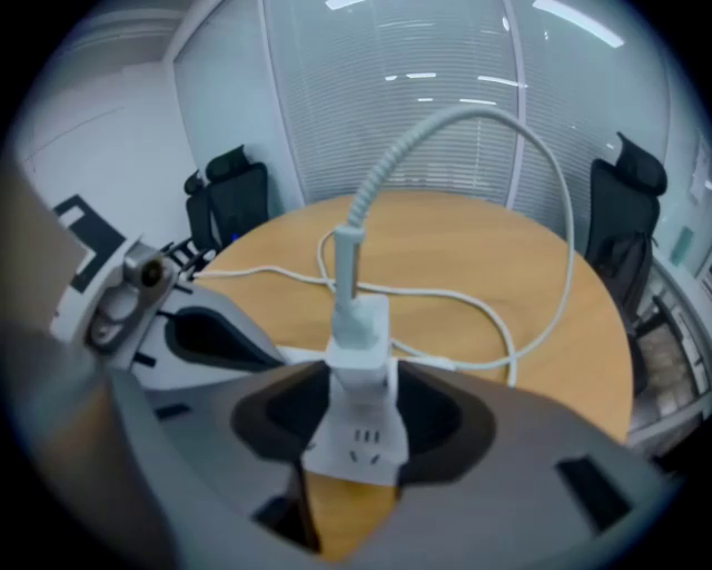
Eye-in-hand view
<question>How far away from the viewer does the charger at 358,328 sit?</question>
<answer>The camera is separated from the charger at 358,328 by 6.9 cm.</answer>
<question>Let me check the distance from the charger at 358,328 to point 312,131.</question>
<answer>As the crow flies, the charger at 358,328 to point 312,131 is 96.6 cm.</answer>
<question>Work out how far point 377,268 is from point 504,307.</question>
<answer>The vector from point 377,268 to point 504,307 has a length of 18.6 cm.</answer>
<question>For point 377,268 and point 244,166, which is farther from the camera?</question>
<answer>Between point 377,268 and point 244,166, the one lying at greater depth is point 244,166.</answer>
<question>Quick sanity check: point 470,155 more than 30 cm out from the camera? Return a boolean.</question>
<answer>true</answer>
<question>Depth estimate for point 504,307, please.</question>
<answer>The camera sees point 504,307 at a depth of 17.2 cm.</answer>
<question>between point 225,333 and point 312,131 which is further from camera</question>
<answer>Given point 225,333 and point 312,131, the farther one from the lens is point 312,131.</answer>
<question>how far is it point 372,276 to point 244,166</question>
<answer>As the crow flies, point 372,276 to point 244,166 is 112.0 cm.</answer>
